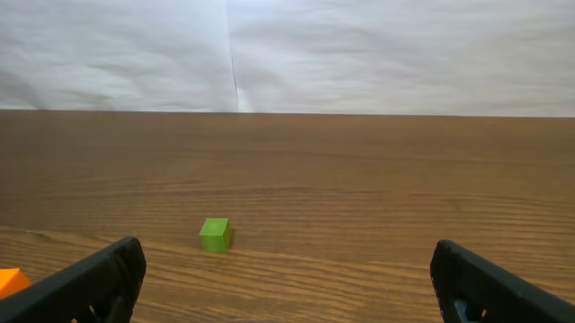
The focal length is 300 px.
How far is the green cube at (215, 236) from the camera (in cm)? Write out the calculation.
Physical span ~ 3.7 cm
Endpoints: (215, 218), (215, 251)
Span in pixels = 251 - 218 = 33 px
Depth = focal length * physical span / span in pixels = 300 * 3.7 / 33 = 33.6 cm
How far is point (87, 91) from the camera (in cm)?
71.2
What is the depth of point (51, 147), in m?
0.571
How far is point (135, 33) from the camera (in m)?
0.615
